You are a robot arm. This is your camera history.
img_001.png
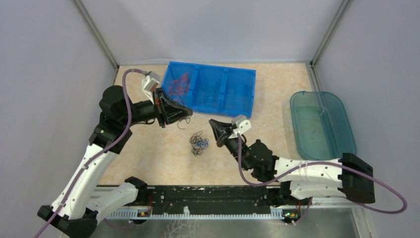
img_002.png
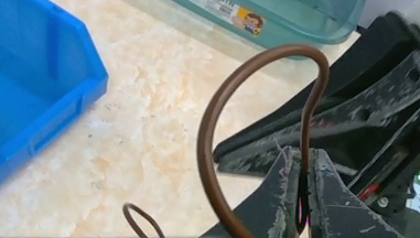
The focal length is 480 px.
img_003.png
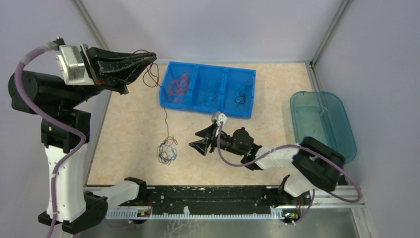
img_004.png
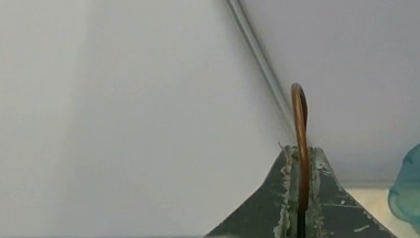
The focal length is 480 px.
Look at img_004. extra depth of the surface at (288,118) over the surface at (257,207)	1.06 meters.
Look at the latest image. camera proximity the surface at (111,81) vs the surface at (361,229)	The surface at (361,229).
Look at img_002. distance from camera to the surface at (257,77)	0.69 meters.
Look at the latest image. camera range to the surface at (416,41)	0.86 meters.
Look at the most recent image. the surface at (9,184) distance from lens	0.73 meters.
